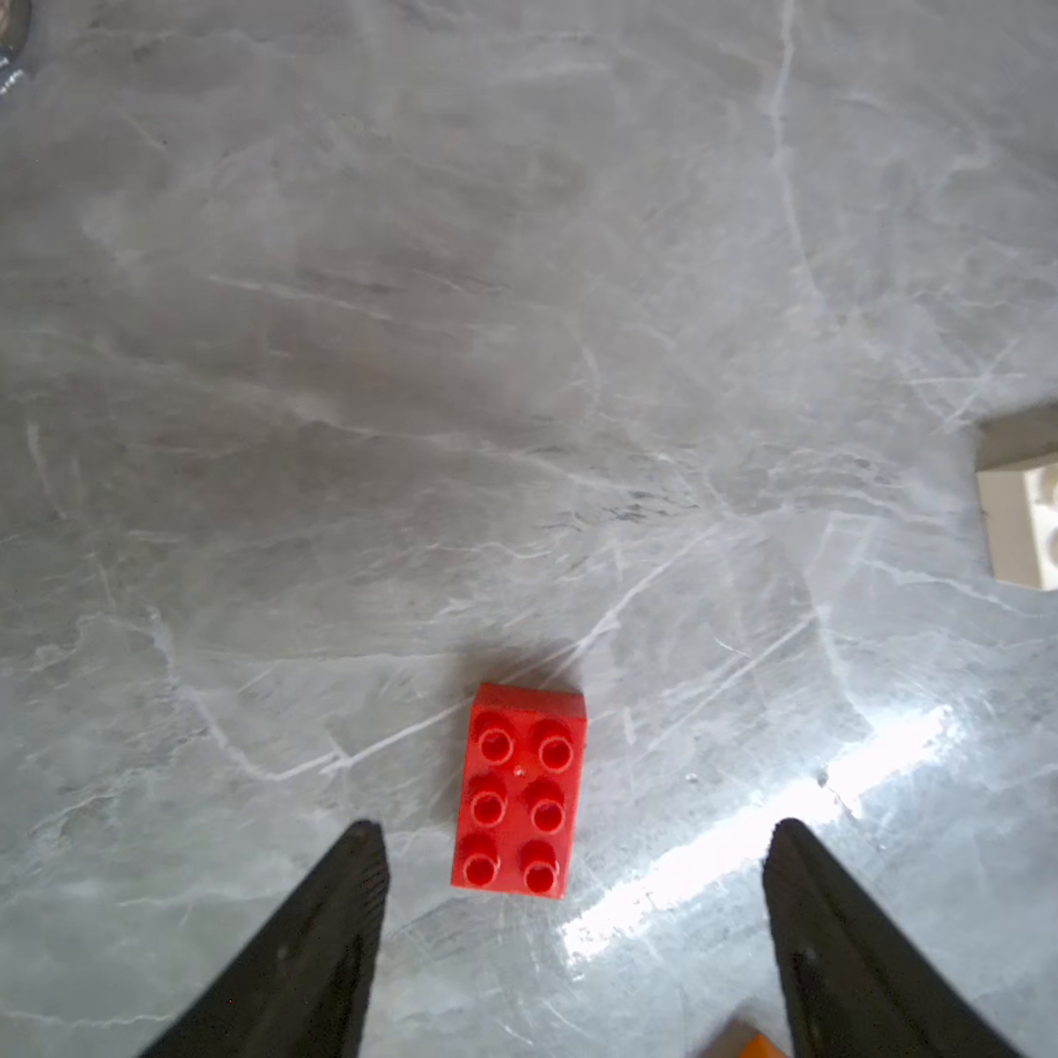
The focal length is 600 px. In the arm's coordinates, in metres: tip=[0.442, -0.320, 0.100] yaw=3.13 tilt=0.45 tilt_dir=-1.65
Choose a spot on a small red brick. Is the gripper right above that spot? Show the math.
Small red brick: pixel (519, 791)
Where the gripper would land: (565, 716)
Offset right in the image: about -0.013 m
Offset up in the image: about -0.019 m
Image right, in the arm's axes = (cos(yaw), sin(yaw)) = (cos(3.13), sin(3.13)) = (-1.000, 0.012)
Image up, in the arm's axes = (-sin(yaw), cos(yaw)) = (-0.012, -1.000)
Move = offset right * image right + offset up * image up = -0.013 * (-1.000, 0.012) + (-0.019) * (-0.012, -1.000) = (0.013, 0.019) m
Goal = tip + move = (0.442, -0.320) + (0.013, 0.019) = (0.455, -0.301) m
Distance to move = sqrt(0.013^2 + 0.019^2) = 0.023 m
Lined up (within 0.02 m)? 0.023 >= 0.02, so no
